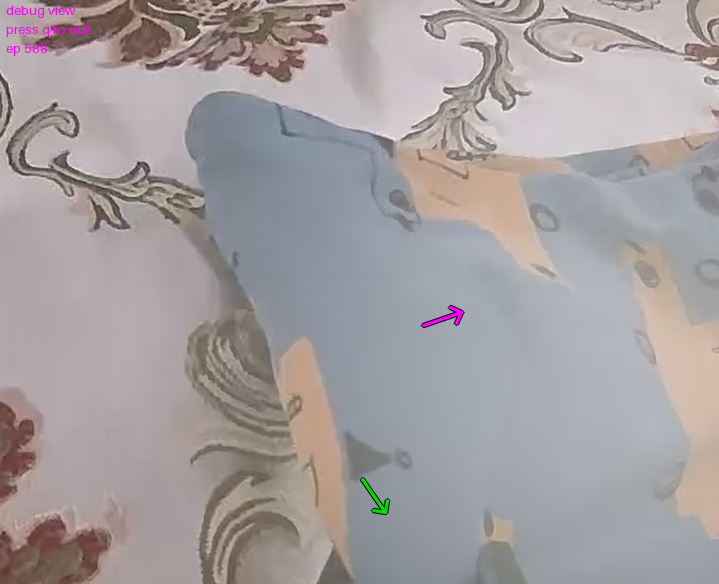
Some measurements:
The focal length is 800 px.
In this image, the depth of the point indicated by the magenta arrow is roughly six inches.
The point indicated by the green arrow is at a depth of five inches.
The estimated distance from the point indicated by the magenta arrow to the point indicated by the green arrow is two inches.
